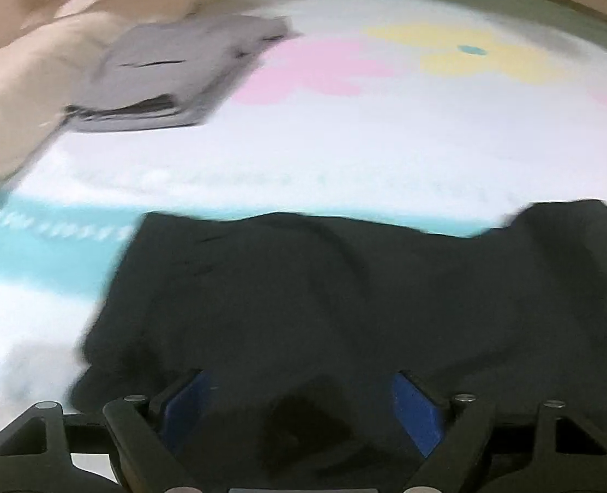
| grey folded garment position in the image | 175,67 |
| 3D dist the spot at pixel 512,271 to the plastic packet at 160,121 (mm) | Not in view. |
